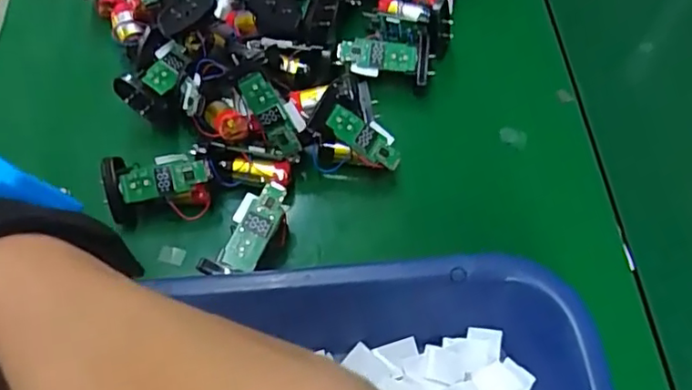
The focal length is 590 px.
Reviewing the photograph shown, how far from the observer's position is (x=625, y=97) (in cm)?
104.3

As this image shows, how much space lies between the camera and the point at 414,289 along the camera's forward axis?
0.840 feet

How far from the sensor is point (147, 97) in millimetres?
310

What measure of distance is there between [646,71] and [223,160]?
92.7cm

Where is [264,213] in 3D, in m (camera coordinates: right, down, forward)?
(-0.038, 0.009, 0.274)

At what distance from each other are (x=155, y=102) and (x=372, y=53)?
12.0 cm

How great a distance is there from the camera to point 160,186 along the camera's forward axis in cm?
28.5

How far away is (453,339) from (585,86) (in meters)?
0.90

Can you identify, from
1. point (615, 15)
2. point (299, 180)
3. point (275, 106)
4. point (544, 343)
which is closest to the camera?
point (544, 343)

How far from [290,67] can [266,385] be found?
0.735 ft

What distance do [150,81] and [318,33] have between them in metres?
0.09

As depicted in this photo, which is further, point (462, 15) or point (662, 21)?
point (662, 21)

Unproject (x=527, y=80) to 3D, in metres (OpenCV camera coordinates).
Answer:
(0.105, -0.066, 0.343)

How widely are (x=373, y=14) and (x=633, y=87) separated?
837 mm

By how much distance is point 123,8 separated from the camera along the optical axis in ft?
1.12

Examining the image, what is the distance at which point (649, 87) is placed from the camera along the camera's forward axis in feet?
3.35

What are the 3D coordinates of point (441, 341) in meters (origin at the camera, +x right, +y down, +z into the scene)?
(0.043, 0.066, 0.268)

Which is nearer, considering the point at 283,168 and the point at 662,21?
the point at 283,168

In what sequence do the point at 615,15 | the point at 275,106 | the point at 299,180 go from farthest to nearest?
1. the point at 615,15
2. the point at 299,180
3. the point at 275,106

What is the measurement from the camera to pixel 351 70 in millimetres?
329

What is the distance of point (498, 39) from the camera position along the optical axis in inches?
13.36

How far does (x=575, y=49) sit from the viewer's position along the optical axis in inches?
38.52

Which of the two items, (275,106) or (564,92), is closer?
(275,106)
